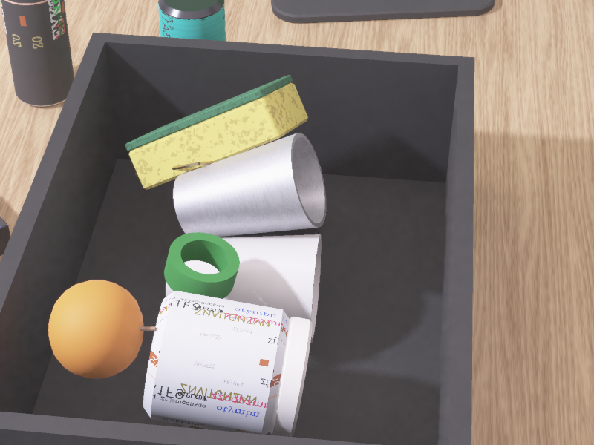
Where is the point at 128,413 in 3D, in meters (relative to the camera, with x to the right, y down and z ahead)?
(-0.115, 0.130, 0.897)

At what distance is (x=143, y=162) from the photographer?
0.953m

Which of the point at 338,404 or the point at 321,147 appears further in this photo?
the point at 321,147

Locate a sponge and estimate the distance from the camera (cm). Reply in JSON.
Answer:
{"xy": [217, 132], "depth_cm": 93.0}

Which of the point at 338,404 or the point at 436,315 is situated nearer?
the point at 338,404

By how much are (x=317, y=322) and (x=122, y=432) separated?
25.8 centimetres

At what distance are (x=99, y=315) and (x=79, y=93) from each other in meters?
0.249

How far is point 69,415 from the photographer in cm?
89.6

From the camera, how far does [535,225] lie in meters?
1.050

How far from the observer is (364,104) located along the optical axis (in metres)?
1.041

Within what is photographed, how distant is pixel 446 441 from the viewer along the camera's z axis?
0.759m

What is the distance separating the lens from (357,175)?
1089 millimetres

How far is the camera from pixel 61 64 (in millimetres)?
1141

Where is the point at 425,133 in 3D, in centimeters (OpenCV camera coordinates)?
(10.3, -7.1, 105.4)

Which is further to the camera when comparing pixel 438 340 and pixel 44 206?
pixel 438 340

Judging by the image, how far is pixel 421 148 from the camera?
106.4 cm

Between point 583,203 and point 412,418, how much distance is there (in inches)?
10.90

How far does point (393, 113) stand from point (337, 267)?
0.440 feet
